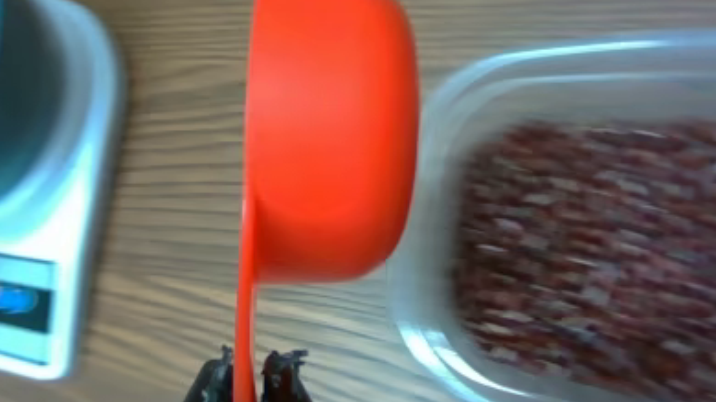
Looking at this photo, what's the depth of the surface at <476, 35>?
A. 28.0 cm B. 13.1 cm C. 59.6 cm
A
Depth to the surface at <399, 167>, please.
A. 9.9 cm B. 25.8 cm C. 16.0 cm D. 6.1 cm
A
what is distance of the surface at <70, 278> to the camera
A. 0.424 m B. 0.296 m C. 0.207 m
B
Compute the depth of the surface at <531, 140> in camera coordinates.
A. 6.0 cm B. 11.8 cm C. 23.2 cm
C
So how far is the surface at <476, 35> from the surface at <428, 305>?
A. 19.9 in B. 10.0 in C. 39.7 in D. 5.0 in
D
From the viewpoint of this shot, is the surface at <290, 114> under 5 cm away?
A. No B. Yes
A
